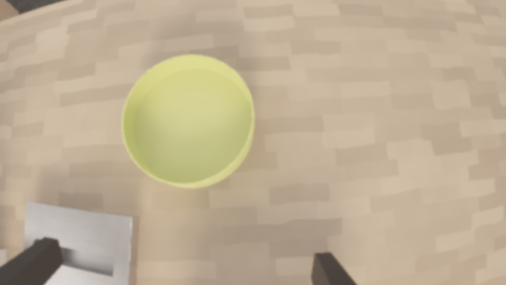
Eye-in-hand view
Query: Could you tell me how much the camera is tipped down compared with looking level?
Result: 78 degrees
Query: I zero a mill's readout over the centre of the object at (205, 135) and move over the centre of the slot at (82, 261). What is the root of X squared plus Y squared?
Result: 13.8 cm
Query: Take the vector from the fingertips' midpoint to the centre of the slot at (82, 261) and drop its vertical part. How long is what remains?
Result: 11.2 cm
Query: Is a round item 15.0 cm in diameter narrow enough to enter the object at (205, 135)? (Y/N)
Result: N
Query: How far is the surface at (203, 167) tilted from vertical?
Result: 90 degrees
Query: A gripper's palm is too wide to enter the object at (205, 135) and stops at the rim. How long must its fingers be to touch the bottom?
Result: 2.1 cm
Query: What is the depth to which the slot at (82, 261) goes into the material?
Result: 1.4 cm
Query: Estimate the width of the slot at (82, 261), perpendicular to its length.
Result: 1.6 cm
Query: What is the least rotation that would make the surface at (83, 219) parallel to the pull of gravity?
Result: 90 degrees
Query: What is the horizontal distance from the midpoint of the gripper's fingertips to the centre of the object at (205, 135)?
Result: 8.7 cm
